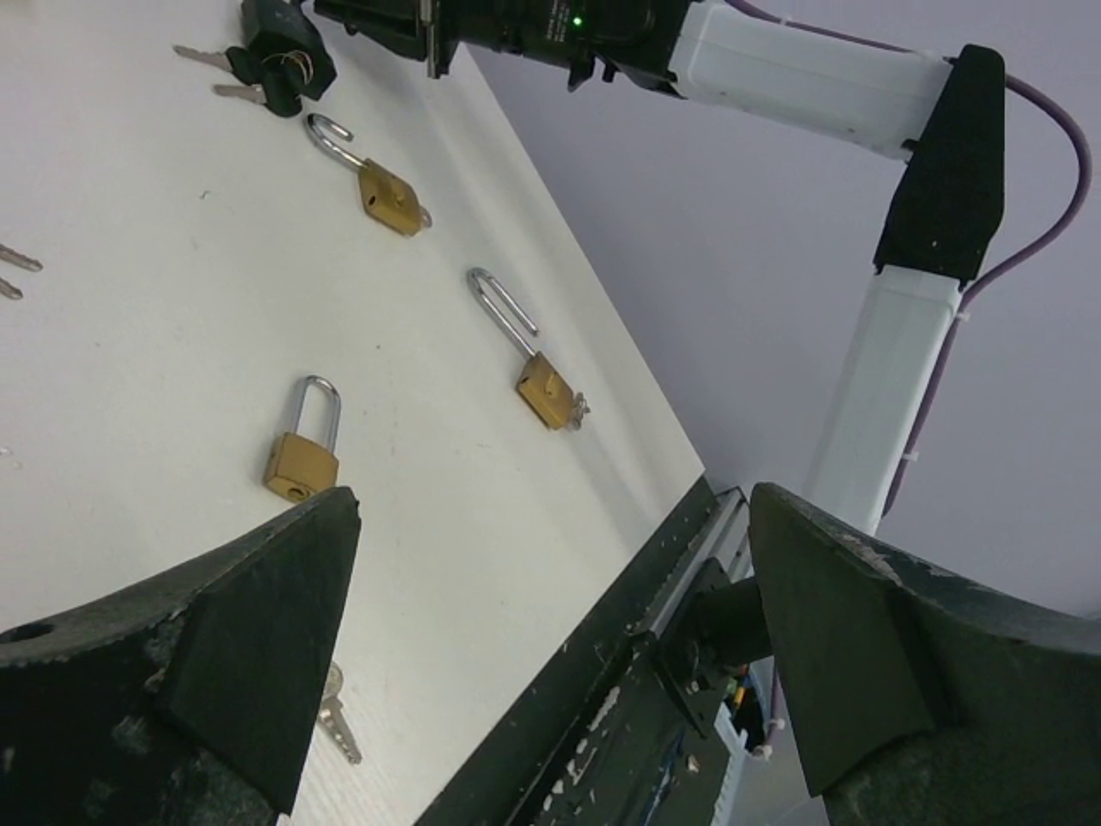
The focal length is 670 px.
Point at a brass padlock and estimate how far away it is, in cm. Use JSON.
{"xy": [559, 408], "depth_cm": 51.9}
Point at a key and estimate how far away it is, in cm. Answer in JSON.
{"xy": [334, 713], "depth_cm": 26.3}
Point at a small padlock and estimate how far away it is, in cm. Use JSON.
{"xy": [303, 465], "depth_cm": 29.4}
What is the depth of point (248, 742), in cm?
9.6
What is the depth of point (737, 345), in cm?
81.3
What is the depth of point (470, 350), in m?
0.48
